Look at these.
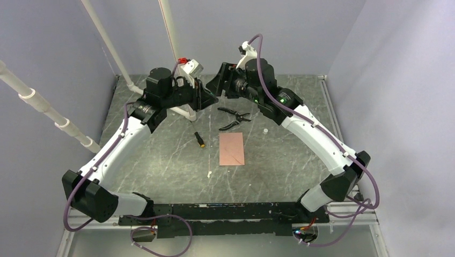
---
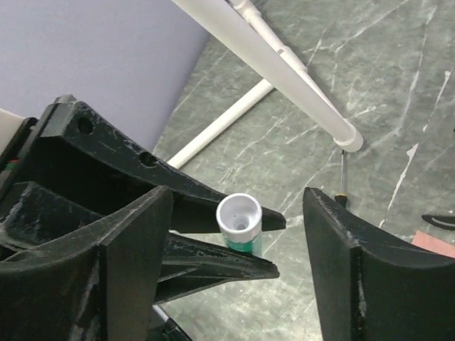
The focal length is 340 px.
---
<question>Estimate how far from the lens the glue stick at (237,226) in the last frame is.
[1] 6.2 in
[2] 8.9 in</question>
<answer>[1]</answer>
